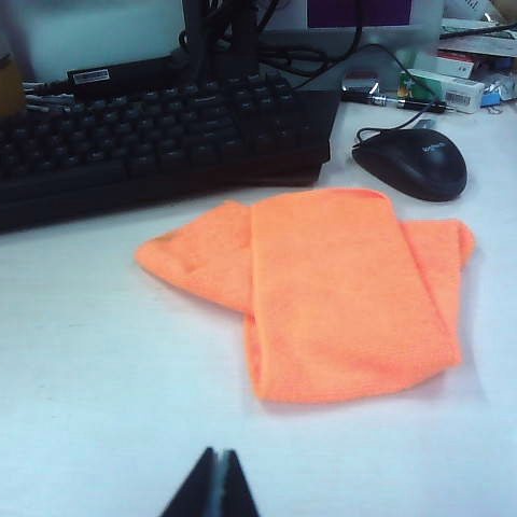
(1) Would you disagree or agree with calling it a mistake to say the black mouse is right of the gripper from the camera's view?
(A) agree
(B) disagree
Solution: (B)
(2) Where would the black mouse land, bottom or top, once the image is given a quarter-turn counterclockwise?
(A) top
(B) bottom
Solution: (A)
